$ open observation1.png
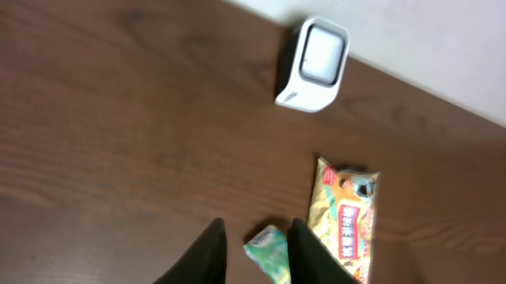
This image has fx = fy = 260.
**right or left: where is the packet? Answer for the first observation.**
right

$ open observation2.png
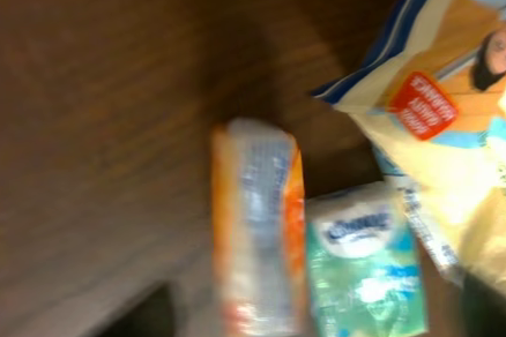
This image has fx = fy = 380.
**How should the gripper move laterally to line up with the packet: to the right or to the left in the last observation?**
right

